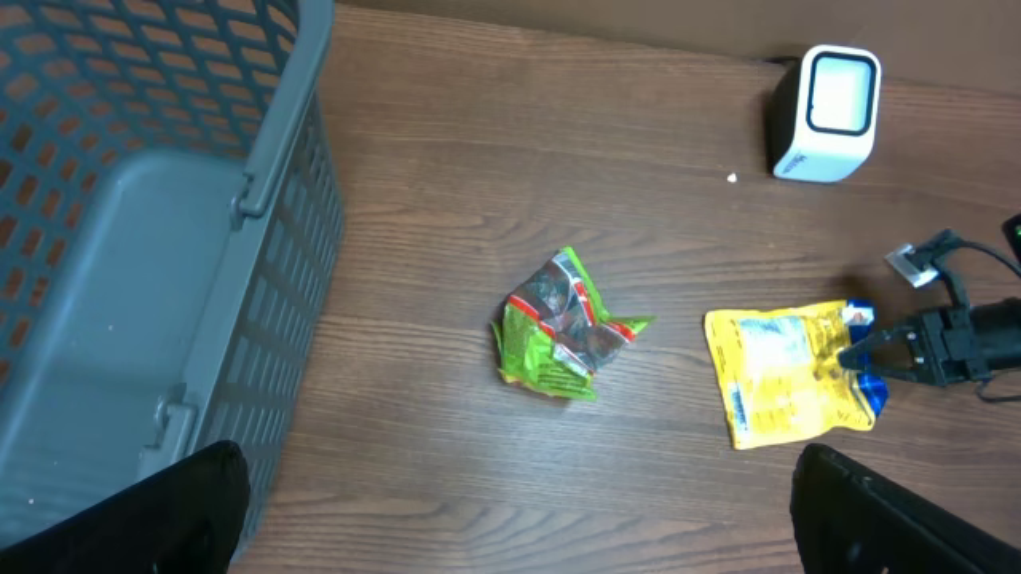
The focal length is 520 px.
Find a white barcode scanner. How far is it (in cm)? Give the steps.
Location: (823, 104)
Opposite edges: (815, 180), (829, 45)
Size in pixels = sqrt((829 - 815)**2 + (180 - 45)**2) = 136 px
True size ~ 14.1 cm
Distance from the camera = focal length * true size / size in pixels = 520 * 14.1 / 136 = 53.9 cm
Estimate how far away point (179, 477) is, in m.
0.077
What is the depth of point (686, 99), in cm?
61.9
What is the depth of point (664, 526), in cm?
48.3
